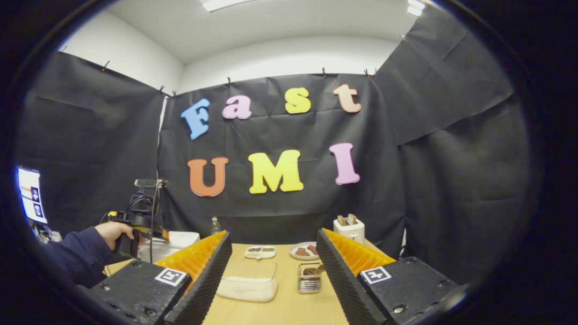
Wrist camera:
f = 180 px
Input: If I'm looking through this camera, how far away is the chopstick holder seen at 309,278? Give it in centimeters.
Output: About 39.4 cm.
Input: Compare the depth of the rice box seen at 246,285 and the spot at 310,233; which is closer to the camera?
Output: the rice box seen at 246,285
Input: For the spot at 417,165 and the spot at 194,64, which is farther from the camera?
Output: The spot at 194,64 sits farther back.
